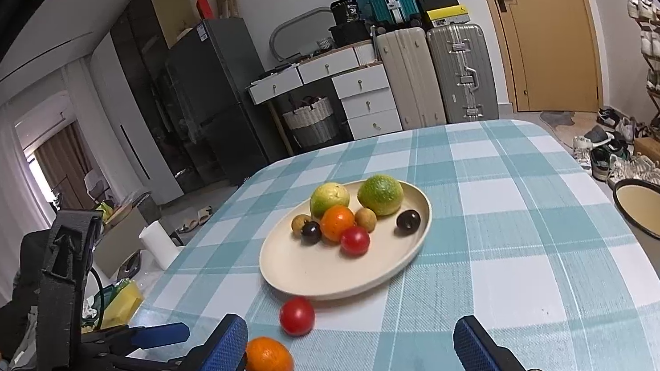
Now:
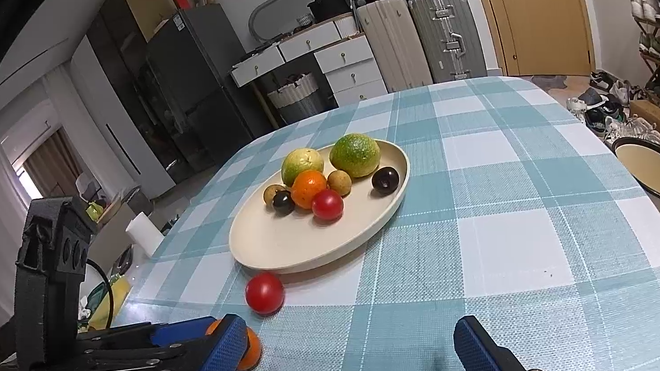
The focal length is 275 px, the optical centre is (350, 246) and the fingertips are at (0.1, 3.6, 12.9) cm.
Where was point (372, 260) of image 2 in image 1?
[396, 293]
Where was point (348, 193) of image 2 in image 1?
[372, 229]
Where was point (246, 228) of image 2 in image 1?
[275, 253]
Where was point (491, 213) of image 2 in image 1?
[500, 257]
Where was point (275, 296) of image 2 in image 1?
[308, 320]
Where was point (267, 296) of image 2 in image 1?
[300, 319]
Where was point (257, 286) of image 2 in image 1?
[291, 310]
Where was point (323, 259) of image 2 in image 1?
[352, 291]
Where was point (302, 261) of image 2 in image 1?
[334, 291]
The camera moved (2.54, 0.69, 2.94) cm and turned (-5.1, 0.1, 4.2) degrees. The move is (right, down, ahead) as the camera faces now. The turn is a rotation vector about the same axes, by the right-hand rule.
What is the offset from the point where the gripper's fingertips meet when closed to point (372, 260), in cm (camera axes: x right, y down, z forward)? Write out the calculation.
In image 1: (396, 293)
Lens distortion: too large to triangulate
Depth ≈ 21.7 cm
Right of the camera = (x − centre x) × depth / focal length = (372 − 350) × 21.7 / 275 = 1.7 cm
Down from the camera = (y − centre y) × depth / focal length = (260 − 246) × 21.7 / 275 = 1.1 cm
From the fingertips = (right, down, depth) − fingertips = (1.7, 1.1, 21.7) − (0.1, 3.6, 12.9) = (1.6, -2.5, 8.8) cm
Between the fingers? no
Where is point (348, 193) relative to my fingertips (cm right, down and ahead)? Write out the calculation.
In image 1: (372, 229)
Lens distortion: small
Without the rotation = (372, 229) rotated by (5.1, -0.1, -4.2) degrees = (370, 203)
Shift in x = 370 − 348 = 22 px
Pixels from centre = 370 − 350 = 20 px
Depth = (focal length × move right − pixels from centre × move ahead) / shift = (275 × 2.54 − 20 × 2.94) / 22 = (698.5 − 58.8) / 22 = 639.7 / 22 = 29.1 cm
Right of the camera = (x − centre x) × depth / focal length = (348 − 350) × 29.1 / 275 = -0.2 cm
Down from the camera = (y − centre y) × depth / focal length = (193 − 246) × 29.1 / 275 = -5.6 cm
From the fingertips = (right, down, depth) − fingertips = (-0.2, -5.6, 29.1) − (0.1, 3.6, 12.9) = (-0.3, -9.2, 16.2) cm
Between the fingers? no
